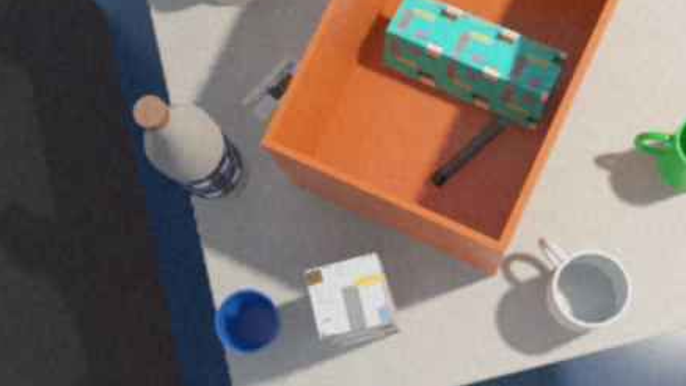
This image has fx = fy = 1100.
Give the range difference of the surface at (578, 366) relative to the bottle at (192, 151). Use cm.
100cm
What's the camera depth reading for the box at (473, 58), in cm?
122cm
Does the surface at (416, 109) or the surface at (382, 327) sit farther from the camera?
the surface at (416, 109)
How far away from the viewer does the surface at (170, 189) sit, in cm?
225cm
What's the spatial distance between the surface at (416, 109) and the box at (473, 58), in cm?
11cm
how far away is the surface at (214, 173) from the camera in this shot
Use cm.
117cm
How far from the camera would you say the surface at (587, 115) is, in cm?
128cm
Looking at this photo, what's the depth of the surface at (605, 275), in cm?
124cm
